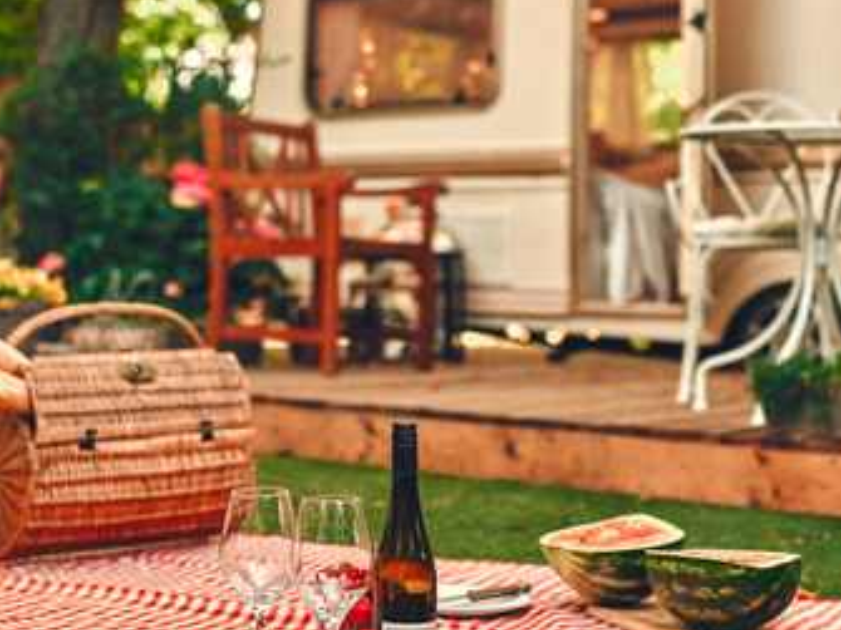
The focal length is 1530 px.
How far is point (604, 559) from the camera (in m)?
3.04
